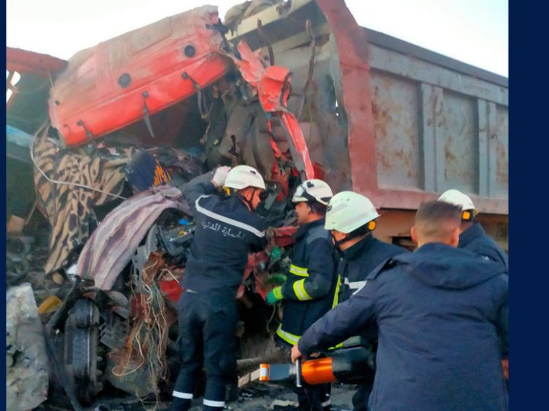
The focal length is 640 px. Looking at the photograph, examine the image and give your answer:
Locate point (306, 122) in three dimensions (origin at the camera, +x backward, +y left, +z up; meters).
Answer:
(-3.45, -0.17, 0.45)

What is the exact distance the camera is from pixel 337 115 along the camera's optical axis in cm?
333

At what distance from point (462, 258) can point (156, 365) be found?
5.63 feet

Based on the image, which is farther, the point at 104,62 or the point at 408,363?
the point at 104,62

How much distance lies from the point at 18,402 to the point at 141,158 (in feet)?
4.27

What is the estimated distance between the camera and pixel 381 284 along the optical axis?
2147 mm

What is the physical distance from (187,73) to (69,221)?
967 mm

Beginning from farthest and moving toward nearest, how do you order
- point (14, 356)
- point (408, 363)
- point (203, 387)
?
point (203, 387) > point (14, 356) > point (408, 363)

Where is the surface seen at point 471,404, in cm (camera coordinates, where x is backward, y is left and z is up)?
(-208, -63, -64)

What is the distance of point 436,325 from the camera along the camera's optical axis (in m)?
2.07

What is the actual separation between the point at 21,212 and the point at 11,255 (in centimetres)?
21

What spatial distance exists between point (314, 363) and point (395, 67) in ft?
5.64

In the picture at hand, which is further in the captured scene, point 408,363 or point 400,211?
point 400,211

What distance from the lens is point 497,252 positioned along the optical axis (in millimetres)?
2891

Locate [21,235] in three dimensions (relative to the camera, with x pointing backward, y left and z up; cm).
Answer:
(-294, 118, -14)

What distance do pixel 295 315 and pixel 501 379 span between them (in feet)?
3.71

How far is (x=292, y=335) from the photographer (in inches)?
122

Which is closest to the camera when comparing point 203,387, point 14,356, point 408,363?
point 408,363

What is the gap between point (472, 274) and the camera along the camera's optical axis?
2067 mm

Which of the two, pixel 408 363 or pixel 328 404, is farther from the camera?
pixel 328 404

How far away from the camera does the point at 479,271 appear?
6.83 ft

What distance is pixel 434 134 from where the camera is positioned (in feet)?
11.4

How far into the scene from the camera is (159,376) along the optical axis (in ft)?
10.4
